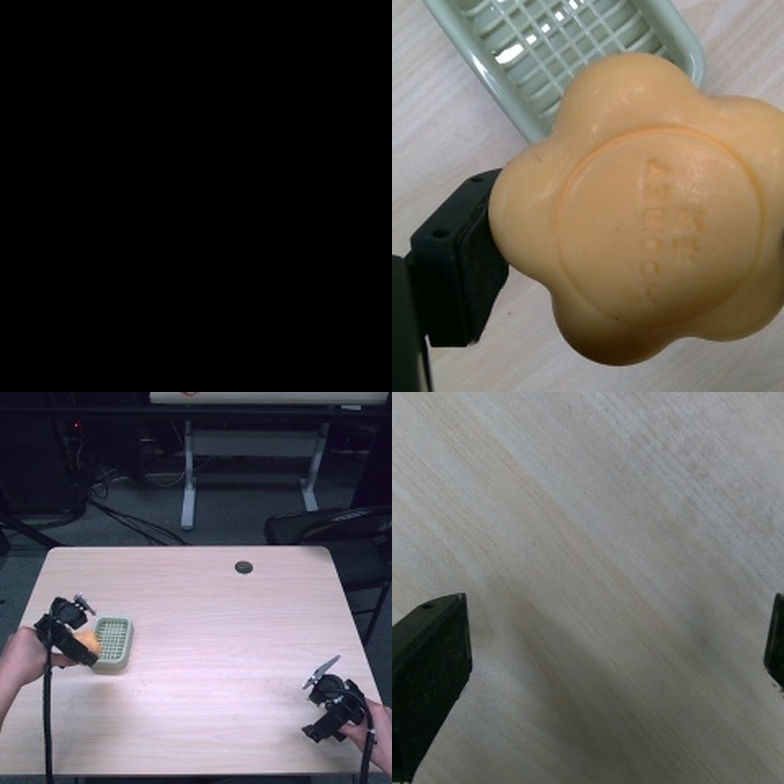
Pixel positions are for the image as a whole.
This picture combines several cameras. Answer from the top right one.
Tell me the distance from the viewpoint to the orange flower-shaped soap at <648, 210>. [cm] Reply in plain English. The estimated depth of the orange flower-shaped soap at <648, 210> from the camera is 6.8 centimetres.
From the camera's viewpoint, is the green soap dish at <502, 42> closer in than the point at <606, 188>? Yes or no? No.
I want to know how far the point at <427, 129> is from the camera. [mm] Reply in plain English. In this image, the depth of the point at <427, 129> is roughly 201 millimetres.
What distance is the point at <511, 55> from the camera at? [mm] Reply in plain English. The range from the camera to the point at <511, 55> is 187 millimetres.
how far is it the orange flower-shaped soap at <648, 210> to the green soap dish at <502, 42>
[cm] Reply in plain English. distance from the orange flower-shaped soap at <648, 210> to the green soap dish at <502, 42> is roughly 14.9 centimetres
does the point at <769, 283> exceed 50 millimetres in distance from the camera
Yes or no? Yes.
